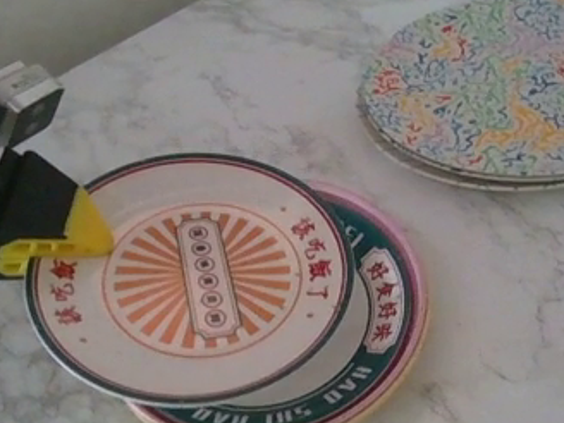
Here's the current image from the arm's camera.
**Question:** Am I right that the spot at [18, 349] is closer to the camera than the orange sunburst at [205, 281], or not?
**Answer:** Nope.

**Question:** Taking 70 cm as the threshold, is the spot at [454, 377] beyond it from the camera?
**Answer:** Nope.

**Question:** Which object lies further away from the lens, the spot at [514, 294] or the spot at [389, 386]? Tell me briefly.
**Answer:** Probably the spot at [514, 294].

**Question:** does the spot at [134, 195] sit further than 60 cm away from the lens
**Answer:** Nope.

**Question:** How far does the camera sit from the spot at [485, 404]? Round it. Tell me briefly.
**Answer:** About 37 cm.

